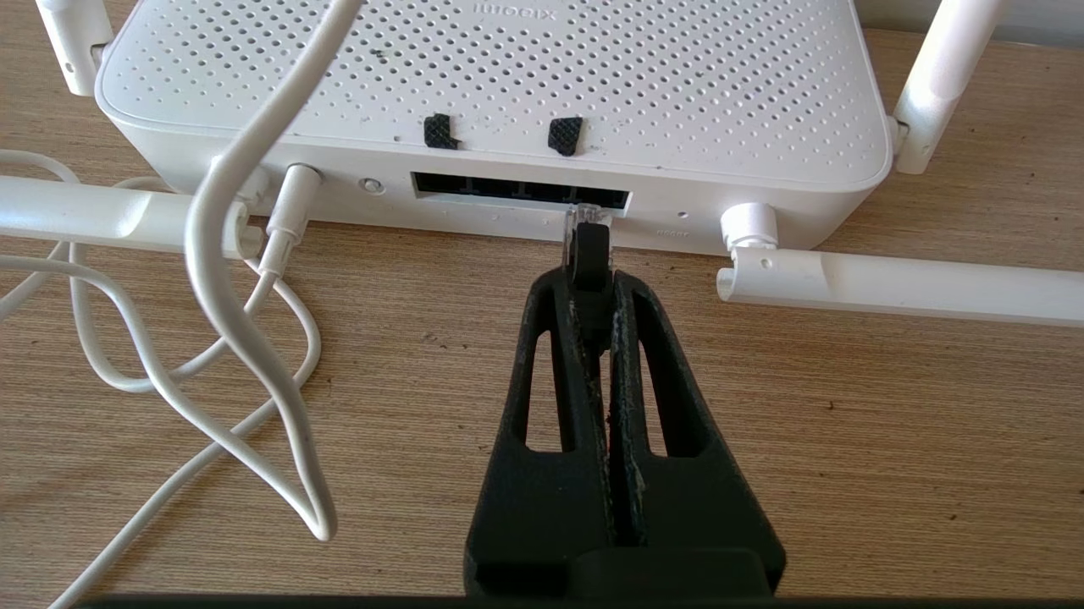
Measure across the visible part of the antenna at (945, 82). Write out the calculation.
Real span ~ 1.6 cm
Endpoints: (913, 66), (963, 91)
Span in the image = sqrt((963 - 913)**2 + (91 - 66)**2) = 56 px
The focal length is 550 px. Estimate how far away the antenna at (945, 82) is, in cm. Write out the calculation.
Depth = focal length * real span / span in the image = 550 * 1.6 / 56 = 15.7 cm
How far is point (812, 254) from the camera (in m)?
0.155
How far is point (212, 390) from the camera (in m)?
0.158
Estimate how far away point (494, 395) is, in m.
0.163
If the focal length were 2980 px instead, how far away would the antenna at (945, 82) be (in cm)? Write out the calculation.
Depth = focal length * real span / span in the image = 2980 * 1.6 / 56 = 85.1 cm
